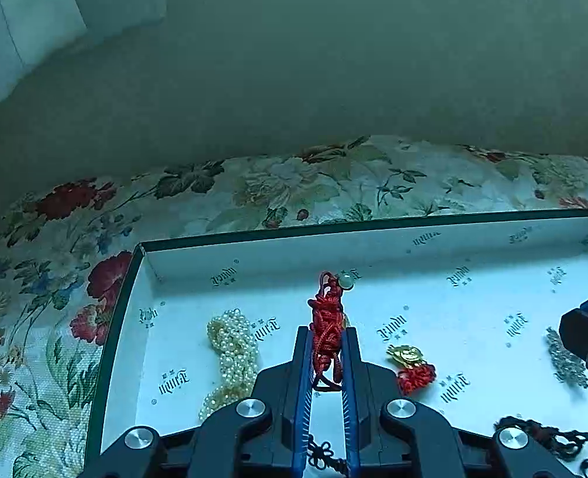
Question: how far away is the spot at pixel <528, 193> from the camera in this shot
Report lengths in inches. Answer in JSON.
Answer: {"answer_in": 11.1}

Question: How far is the spot at pixel <282, 69> away from the spot at pixel <155, 14>? Report lengths in inches. Answer in JSON.
Answer: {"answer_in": 5.8}

Question: Can you tell how far the spot at pixel <467, 204> is from the camera? Report lengths in inches. Answer in JSON.
Answer: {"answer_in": 10.3}

Question: Depth comparison between the spot at pixel <105, 144> and the spot at pixel <497, 182>: which is farther? Answer in JSON.
Answer: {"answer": "spot at pixel <105, 144>"}

Question: Tell me if the spot at pixel <155, 14> is beyond 18 in from the camera. Answer in JSON.
Answer: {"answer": false}

Question: For this image, determine the depth of the spot at pixel <282, 69>. Report lengths in inches. Answer in JSON.
Answer: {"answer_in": 13.6}

Question: Camera distance of the spot at pixel <299, 443>? Report lengths in inches. Answer in JSON.
Answer: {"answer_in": 2.7}

Question: how far between the spot at pixel <105, 144> and the spot at pixel <497, 182>
Report lengths in inches. Answer in JSON.
Answer: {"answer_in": 16.5}

